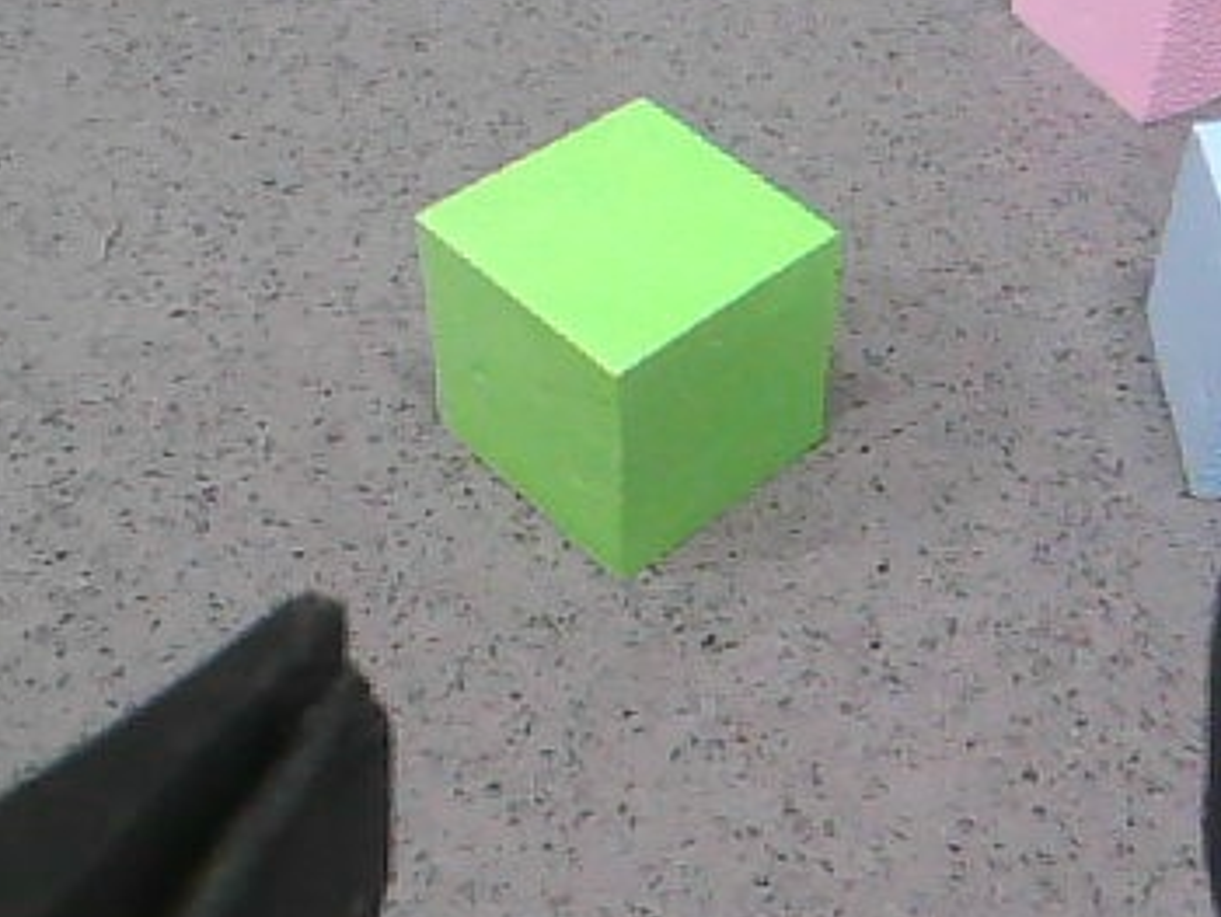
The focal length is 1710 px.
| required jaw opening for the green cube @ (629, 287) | 9.0 cm |
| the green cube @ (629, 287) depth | 32.8 cm |
